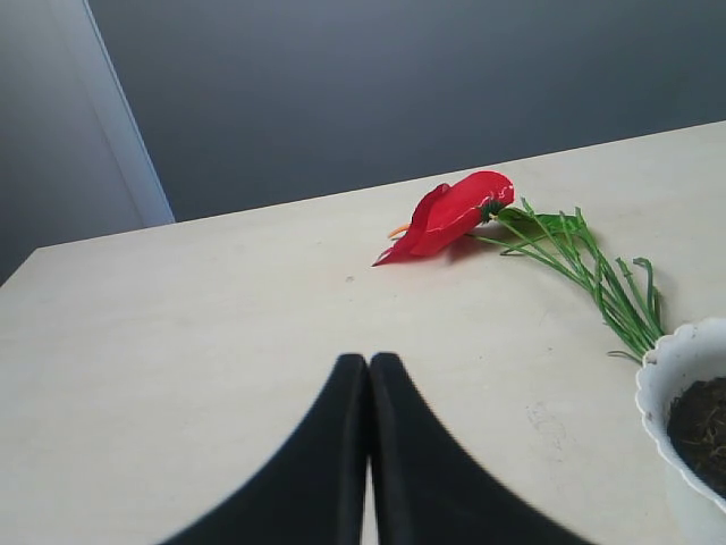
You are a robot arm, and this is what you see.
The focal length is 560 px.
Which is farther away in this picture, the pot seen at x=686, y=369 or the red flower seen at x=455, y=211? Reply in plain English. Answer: I'd go with the red flower.
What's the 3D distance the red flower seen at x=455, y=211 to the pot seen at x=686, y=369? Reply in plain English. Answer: The distance is about 27.0 centimeters.
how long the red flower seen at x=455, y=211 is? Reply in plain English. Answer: around 15.7 centimeters
